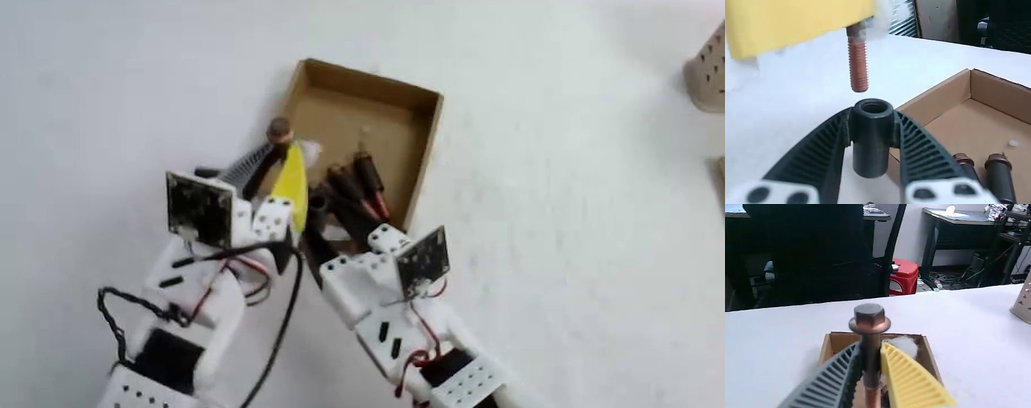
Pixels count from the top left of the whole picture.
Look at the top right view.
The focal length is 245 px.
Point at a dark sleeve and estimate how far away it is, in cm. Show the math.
Pixel: (872, 136)
Edges: (871, 98), (879, 176)
Apparent size = sqrt((879 - 871)**2 + (176 - 98)**2) = 78 px
Physical size ~ 4.2 cm
Depth = focal length * physical size / apparent size = 245 * 4.2 / 78 = 13.2 cm
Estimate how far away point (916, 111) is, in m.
0.30
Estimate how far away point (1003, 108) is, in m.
0.30
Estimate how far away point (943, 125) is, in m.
0.30
